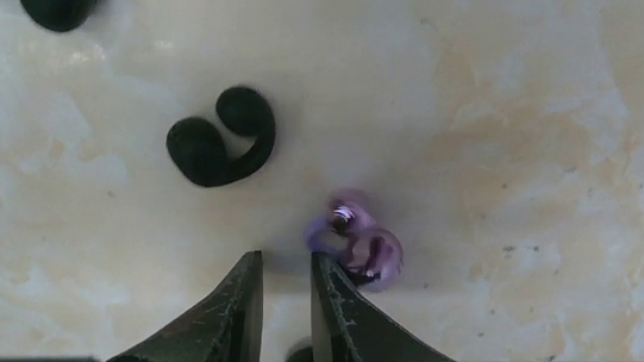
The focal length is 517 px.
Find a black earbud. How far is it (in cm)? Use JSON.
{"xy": [201, 151], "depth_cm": 12.3}
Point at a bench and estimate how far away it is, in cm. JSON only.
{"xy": [569, 82], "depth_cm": 12.7}
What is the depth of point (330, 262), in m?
0.13
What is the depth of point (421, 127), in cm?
13.2
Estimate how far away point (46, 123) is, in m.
0.13
